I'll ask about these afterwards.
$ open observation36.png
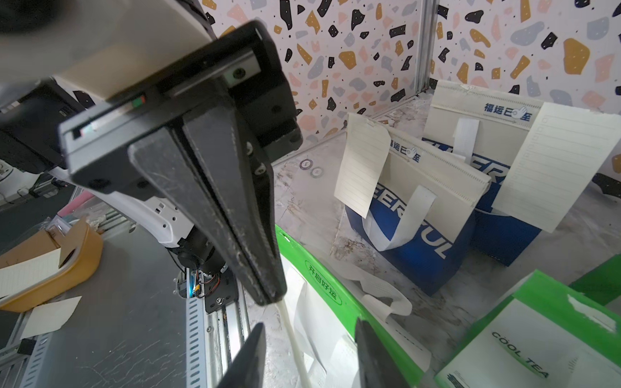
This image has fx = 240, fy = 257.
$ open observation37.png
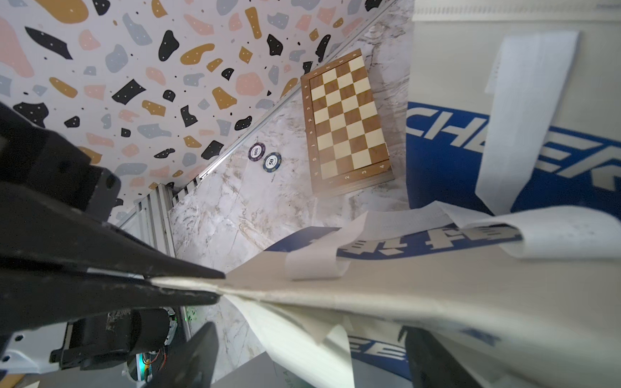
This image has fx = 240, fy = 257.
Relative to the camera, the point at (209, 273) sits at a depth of 10.6 cm.
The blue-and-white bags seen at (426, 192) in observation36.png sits 28.7 cm from the camera.
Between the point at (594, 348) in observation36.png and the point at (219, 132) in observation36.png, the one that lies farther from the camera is the point at (594, 348) in observation36.png.
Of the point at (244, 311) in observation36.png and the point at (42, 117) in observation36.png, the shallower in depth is the point at (42, 117) in observation36.png.
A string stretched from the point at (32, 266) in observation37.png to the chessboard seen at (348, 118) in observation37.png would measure 36.7 cm.
